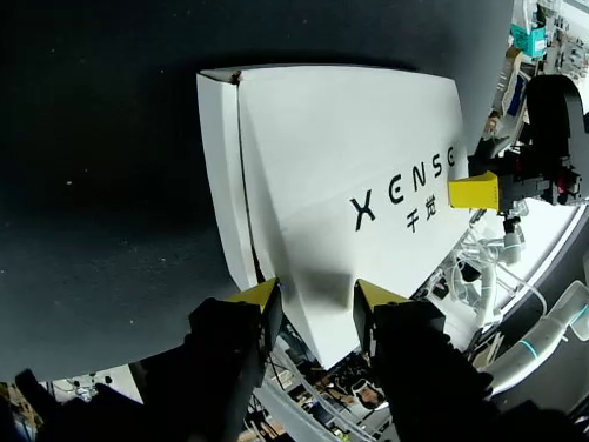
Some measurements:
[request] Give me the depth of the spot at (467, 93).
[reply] It's 28.1 cm away.
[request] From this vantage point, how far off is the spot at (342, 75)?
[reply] Depth: 9.0 cm.
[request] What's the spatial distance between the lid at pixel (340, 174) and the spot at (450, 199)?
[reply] roughly 13.9 cm
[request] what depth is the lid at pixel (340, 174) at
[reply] I'd say 10.0 cm.
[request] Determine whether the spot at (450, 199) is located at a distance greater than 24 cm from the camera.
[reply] No.
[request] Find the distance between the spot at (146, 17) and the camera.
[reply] About 6.0 cm.
